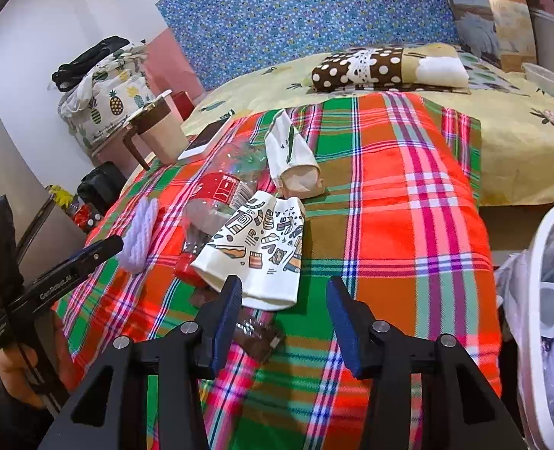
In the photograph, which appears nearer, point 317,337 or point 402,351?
point 402,351

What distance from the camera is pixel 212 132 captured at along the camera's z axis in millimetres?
430

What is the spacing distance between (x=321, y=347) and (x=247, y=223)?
10.1 centimetres

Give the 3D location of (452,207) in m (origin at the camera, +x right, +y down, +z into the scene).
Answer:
(0.136, -0.014, 0.145)

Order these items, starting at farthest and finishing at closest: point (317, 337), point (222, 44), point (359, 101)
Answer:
point (222, 44), point (359, 101), point (317, 337)

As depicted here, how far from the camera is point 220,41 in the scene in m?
1.064

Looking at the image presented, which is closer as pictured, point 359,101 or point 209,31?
point 359,101

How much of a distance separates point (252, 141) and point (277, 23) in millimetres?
1146

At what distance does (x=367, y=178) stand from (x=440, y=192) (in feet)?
0.225

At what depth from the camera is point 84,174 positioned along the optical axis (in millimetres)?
1018

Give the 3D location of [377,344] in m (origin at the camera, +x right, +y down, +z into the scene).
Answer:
(0.034, 0.041, 0.068)

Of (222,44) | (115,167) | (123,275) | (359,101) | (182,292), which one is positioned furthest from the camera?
(222,44)

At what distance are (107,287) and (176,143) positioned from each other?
0.305 metres

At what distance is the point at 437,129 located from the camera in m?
0.238

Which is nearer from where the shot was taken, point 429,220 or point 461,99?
point 429,220

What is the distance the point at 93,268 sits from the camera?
0.163 meters

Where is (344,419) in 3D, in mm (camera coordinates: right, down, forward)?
(36, 105, 90)

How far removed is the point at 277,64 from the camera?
1.135 m

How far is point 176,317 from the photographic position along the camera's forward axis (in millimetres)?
181

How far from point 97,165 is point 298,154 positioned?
1384 millimetres

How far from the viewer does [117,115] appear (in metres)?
0.831

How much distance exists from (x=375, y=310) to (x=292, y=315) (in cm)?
5.5

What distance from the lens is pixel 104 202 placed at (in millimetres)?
915
